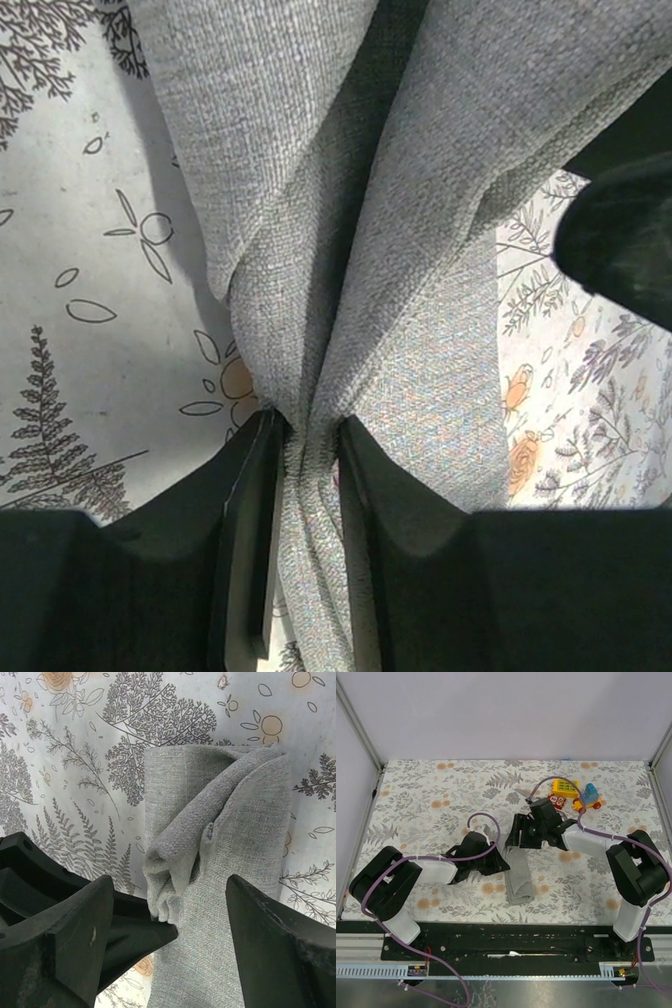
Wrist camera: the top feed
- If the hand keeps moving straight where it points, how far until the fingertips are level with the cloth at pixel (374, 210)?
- roughly 0.5 inches
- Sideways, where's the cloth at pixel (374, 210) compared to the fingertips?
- right 0.6 inches
